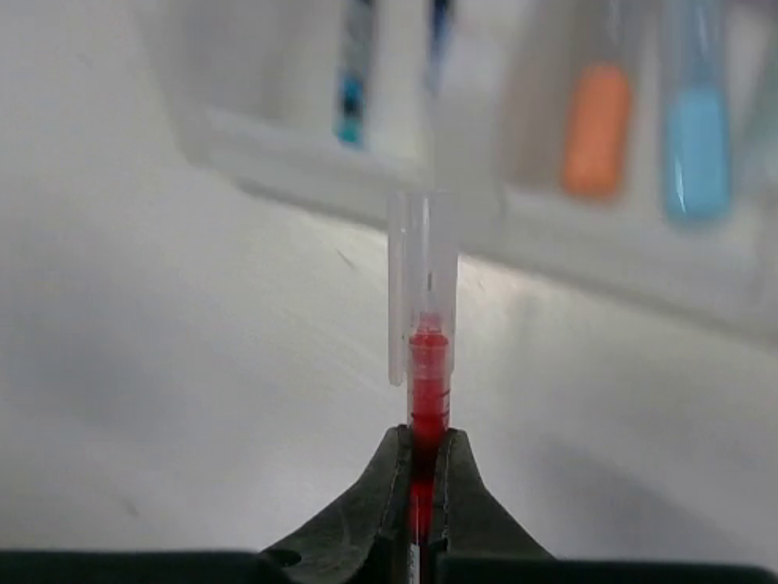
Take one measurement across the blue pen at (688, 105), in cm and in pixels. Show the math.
Real span ≈ 2.3 cm
Edge pixels: (664, 106), (727, 105)
Apparent span = √((727 - 664)² + (106 - 105)²) = 63 px
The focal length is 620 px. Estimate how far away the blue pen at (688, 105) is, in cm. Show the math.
Distance from the camera = focal length × real span / apparent span = 620 × 2.3 / 63 = 22.6 cm
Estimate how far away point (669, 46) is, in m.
0.225
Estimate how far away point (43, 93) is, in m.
0.292
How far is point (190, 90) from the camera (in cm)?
27.7
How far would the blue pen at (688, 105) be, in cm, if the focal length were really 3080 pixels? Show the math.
Distance from the camera = focal length × real span / apparent span = 3080 × 2.3 / 63 = 112.4 cm
